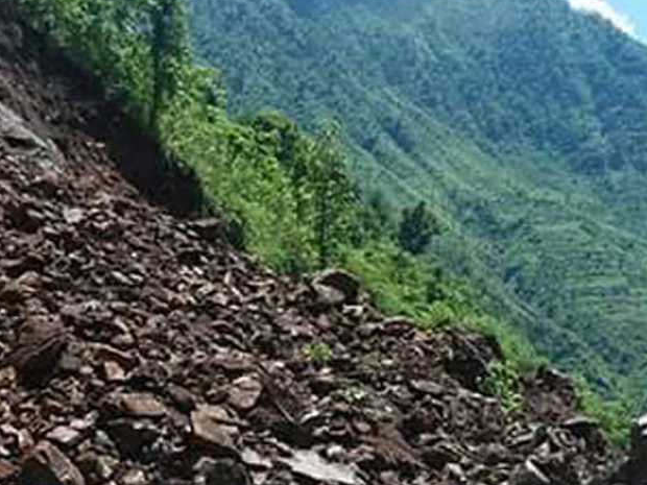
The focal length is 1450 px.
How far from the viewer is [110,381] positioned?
78.6 ft

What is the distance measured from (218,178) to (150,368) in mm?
27771

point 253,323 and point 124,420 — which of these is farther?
point 253,323

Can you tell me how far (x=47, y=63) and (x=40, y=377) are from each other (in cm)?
2704

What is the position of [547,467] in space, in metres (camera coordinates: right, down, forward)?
(4.52, 4.55, 29.42)

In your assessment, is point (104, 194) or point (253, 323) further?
point (104, 194)

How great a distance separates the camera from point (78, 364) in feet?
78.9

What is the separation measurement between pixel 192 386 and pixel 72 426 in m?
3.28

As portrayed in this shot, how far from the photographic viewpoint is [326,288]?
3704 centimetres

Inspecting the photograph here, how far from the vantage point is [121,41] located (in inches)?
2109

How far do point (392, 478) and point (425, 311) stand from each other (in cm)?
3102

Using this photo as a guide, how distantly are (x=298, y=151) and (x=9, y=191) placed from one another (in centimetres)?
3694

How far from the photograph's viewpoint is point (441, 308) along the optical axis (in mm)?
56997

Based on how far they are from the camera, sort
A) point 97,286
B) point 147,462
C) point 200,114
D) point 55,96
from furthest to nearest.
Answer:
point 200,114, point 55,96, point 97,286, point 147,462

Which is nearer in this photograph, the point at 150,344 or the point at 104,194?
the point at 150,344

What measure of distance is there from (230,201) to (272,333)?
19968 millimetres

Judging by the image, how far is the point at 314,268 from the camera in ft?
175

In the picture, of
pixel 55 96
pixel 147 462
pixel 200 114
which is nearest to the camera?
pixel 147 462

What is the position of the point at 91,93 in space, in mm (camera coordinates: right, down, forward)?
(-7857, -5049, 49077)

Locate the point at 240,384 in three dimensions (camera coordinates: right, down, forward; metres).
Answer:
(-1.47, 2.51, 25.65)

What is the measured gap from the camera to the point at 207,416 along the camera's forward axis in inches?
935

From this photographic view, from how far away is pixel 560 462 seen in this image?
99.4ft

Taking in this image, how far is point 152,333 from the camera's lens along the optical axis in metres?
26.9
